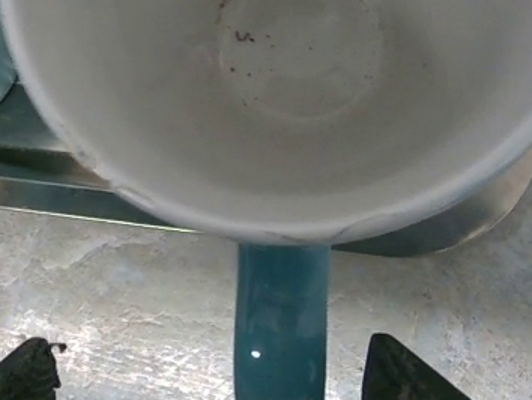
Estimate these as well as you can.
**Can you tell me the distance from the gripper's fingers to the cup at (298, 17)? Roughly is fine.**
5 inches

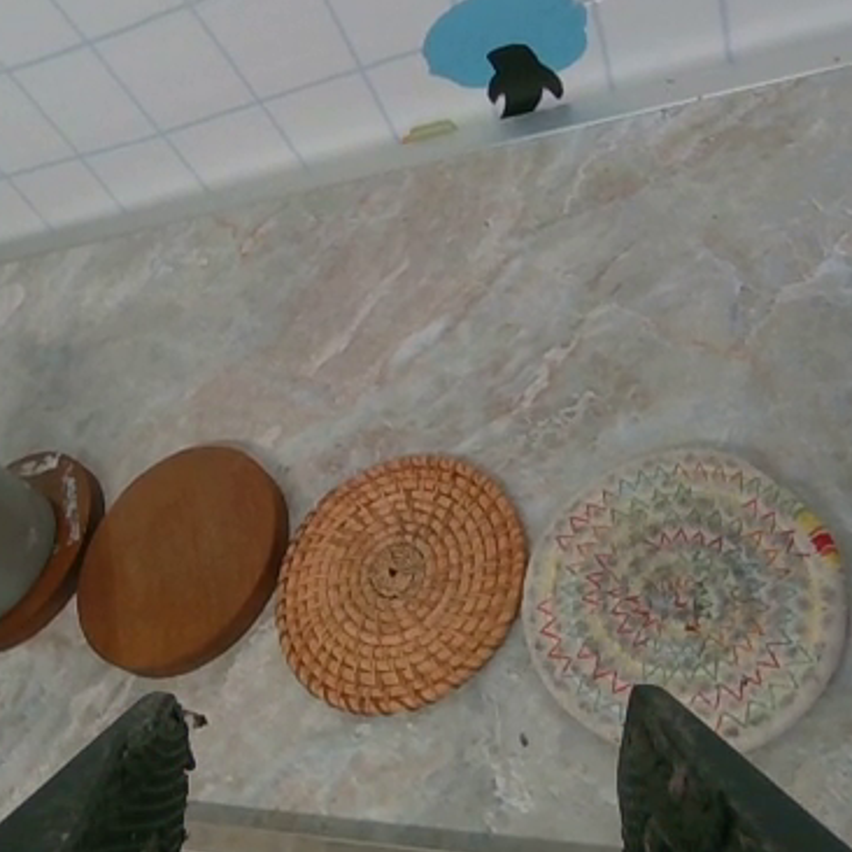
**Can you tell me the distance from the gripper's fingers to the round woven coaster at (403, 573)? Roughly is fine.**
10 inches

